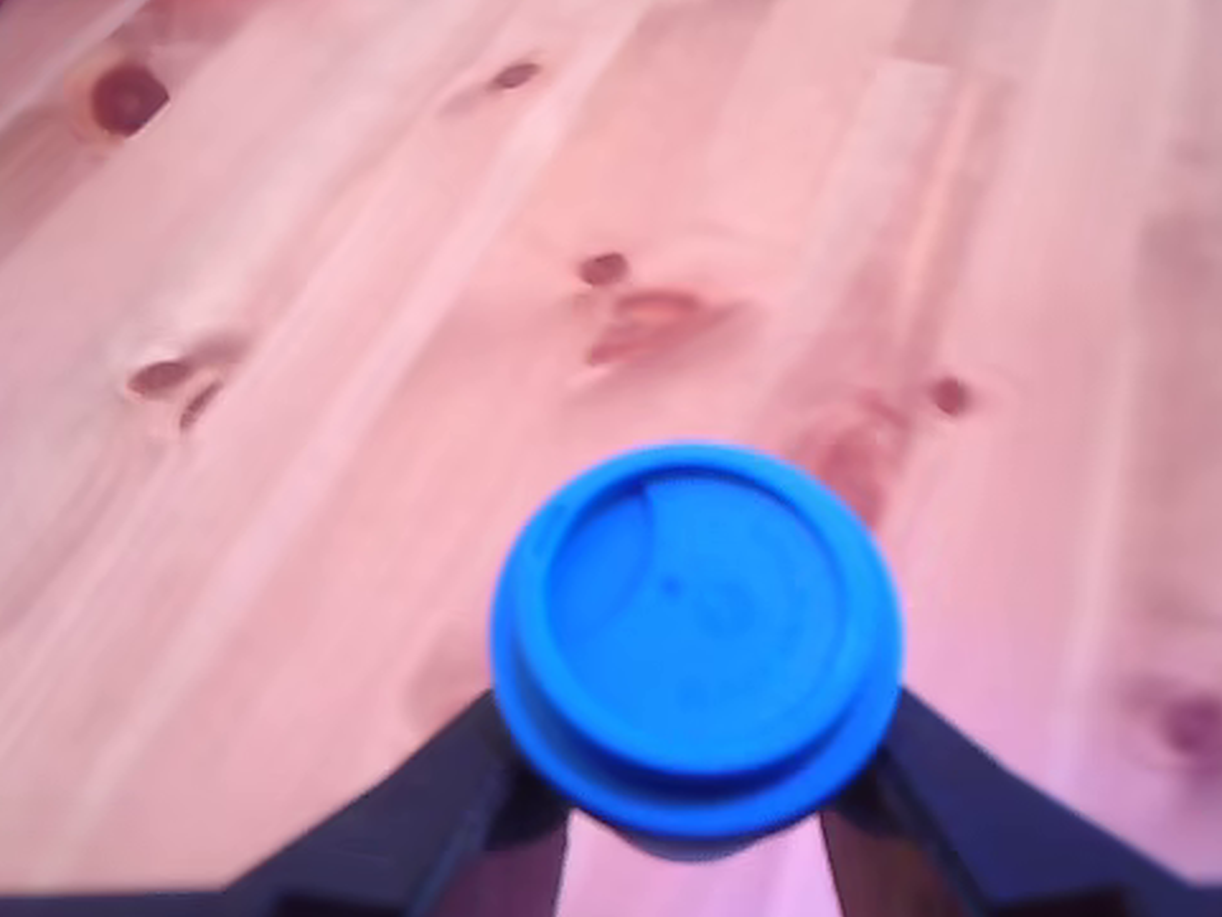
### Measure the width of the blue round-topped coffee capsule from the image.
around 3.5 cm

